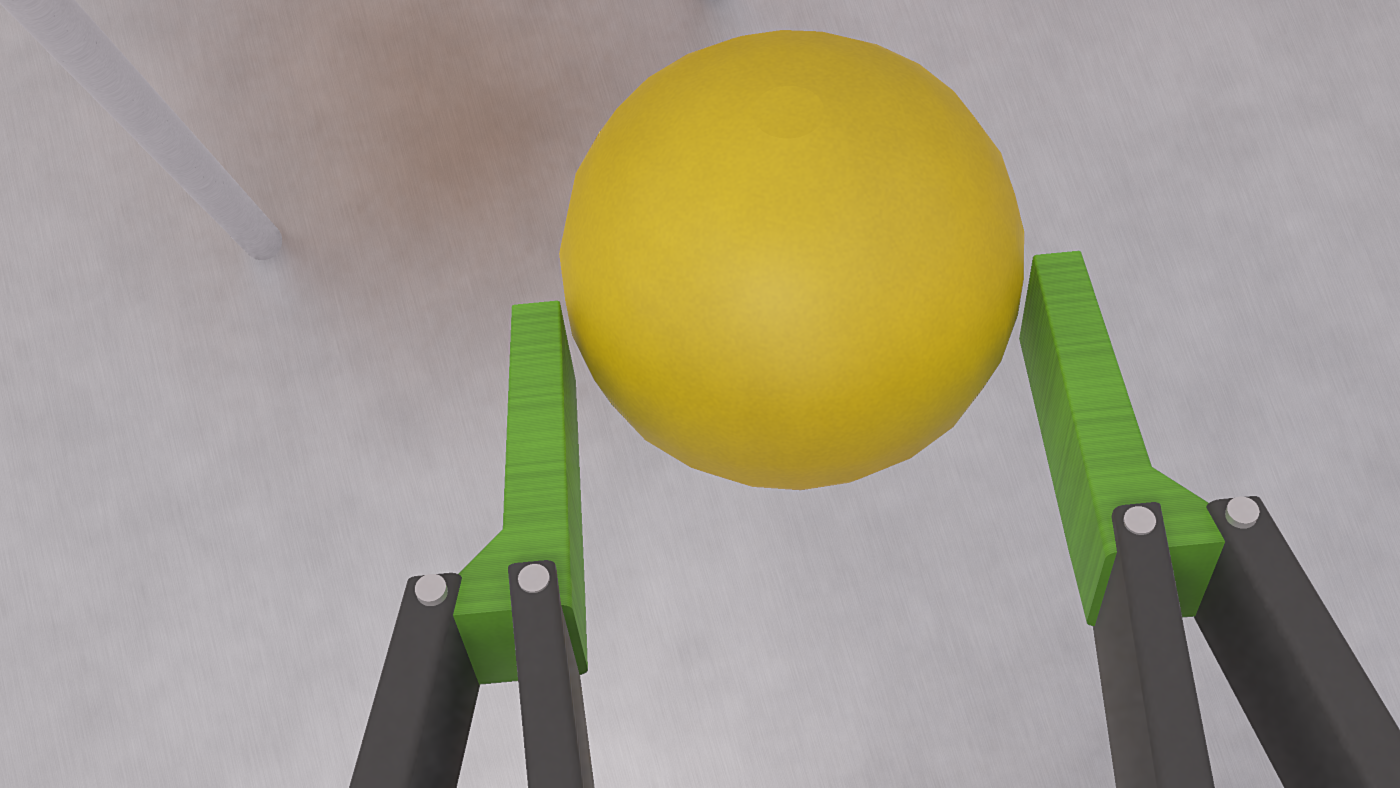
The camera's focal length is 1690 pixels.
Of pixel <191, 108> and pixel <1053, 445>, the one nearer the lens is pixel <1053, 445>.
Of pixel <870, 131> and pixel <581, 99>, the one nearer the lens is pixel <870, 131>.
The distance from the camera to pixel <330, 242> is 1.218 m.
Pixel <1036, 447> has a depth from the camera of 1.173 m.
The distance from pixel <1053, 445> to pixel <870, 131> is 0.061 m.
